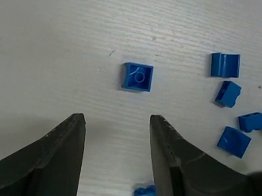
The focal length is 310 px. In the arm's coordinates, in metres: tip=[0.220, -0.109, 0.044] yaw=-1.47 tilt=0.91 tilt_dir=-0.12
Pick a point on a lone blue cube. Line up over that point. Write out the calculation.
Lone blue cube: at (137, 77)
Going straight down, the gripper lands at: (104, 112)
Error right in the image ≈ 0.019 m
Error up in the image ≈ 0.021 m
Image right, in the arm's axes = (cos(yaw), sin(yaw)) = (cos(-1.47), sin(-1.47)) = (0.101, -0.995)
Image up, in the arm's axes = (-sin(yaw), cos(yaw)) = (0.995, 0.101)
Move = error right × image right + error up × image up = 0.019 × (0.101, -0.995) + 0.021 × (0.995, 0.101) = (0.023, -0.017) m
Target = tip + move = (0.220, -0.109) + (0.023, -0.017) = (0.243, -0.126) m
Length of the move = √(0.023² + (-0.017)²) = 0.029 m
Lined up before moving (within 0.02 m)? 0.029 ≥ 0.02, so no
